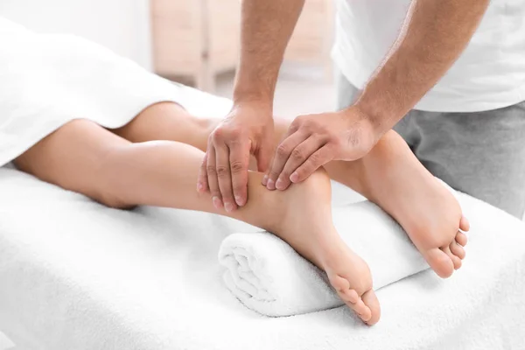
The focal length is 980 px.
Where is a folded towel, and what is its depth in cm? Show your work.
Location: (303, 280)
Edges: (226, 282), (409, 241)
Size in pixels = √((409 − 226)² + (282 − 241)²) = 188 px
Actual size ≈ 33.0 cm
Distance from the camera = focal length × actual size ÷ size in pixels = 980 × 33.0 ÷ 188 = 172.0 cm
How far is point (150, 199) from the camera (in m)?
1.950
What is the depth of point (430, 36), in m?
1.703
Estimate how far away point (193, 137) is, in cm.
213.6
